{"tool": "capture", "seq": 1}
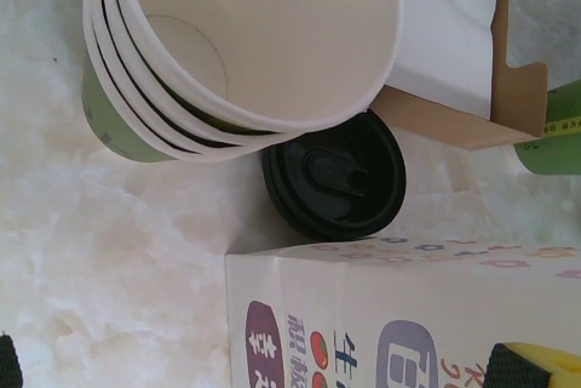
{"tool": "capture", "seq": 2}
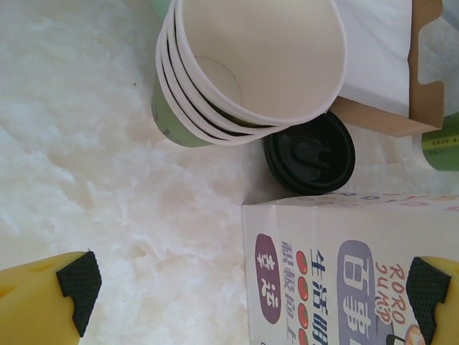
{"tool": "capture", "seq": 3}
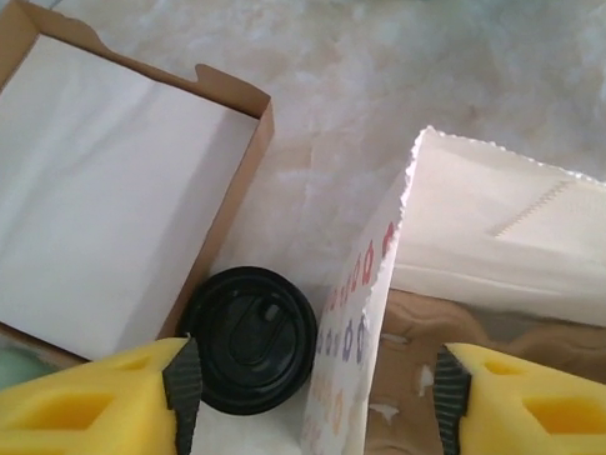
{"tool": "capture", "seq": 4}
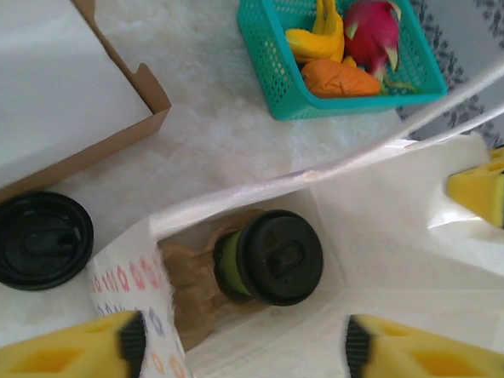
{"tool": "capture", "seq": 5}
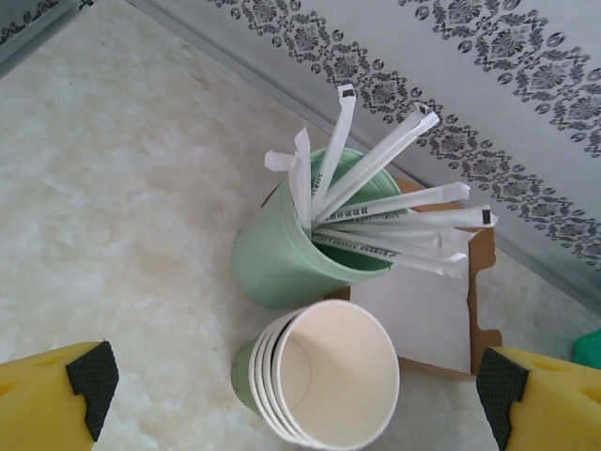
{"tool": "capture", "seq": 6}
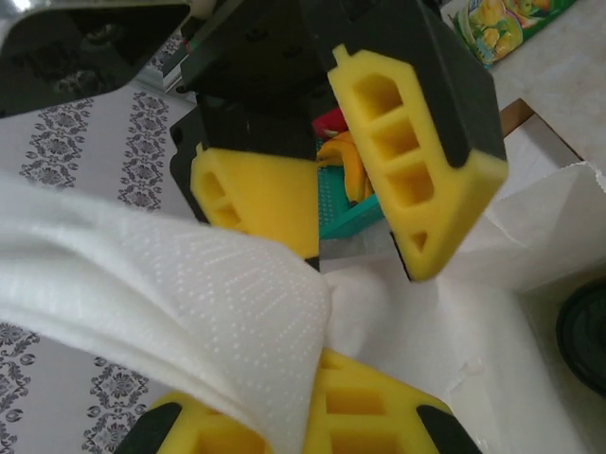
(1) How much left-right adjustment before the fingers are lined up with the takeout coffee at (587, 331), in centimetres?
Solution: Right 21.6 cm
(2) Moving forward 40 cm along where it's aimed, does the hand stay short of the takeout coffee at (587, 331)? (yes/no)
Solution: No
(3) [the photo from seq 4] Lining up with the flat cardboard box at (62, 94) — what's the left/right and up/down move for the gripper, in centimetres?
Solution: Left 19.7 cm and up 2.4 cm
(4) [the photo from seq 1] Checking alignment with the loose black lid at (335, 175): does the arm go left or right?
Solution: Right
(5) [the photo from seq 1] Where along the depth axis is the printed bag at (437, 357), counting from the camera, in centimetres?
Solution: About 14.2 cm
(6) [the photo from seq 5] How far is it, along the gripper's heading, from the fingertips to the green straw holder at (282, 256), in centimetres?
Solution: About 17.7 cm
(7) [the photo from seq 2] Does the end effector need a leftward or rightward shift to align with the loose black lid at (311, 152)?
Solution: Right
